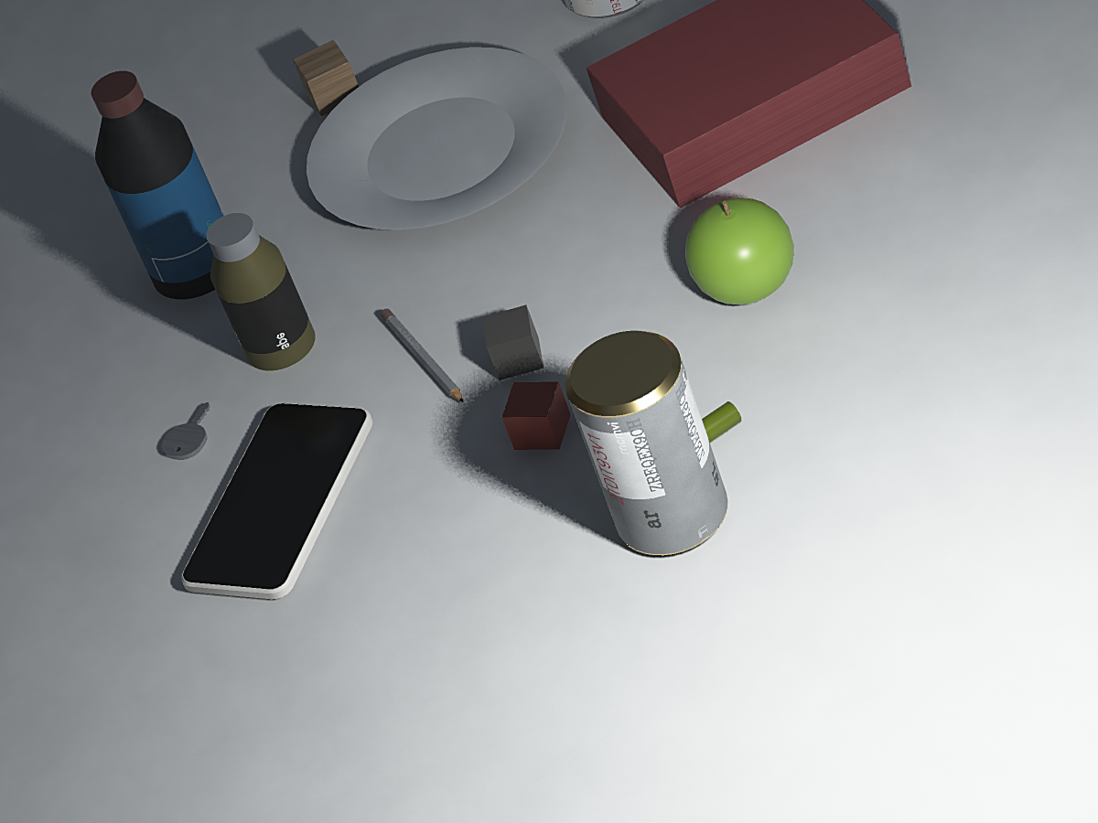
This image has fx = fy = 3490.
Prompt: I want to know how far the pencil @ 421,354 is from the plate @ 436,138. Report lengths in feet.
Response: 0.7ft.

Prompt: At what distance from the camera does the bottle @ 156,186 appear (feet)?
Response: 7.2ft.

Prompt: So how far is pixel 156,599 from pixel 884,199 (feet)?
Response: 1.7ft.

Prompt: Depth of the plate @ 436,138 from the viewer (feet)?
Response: 7.5ft.

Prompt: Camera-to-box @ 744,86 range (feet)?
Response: 7.2ft.

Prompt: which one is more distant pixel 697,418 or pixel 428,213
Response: Pixel 428,213.

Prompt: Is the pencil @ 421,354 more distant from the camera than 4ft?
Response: Yes.

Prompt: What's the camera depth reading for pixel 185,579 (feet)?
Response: 6.8ft.

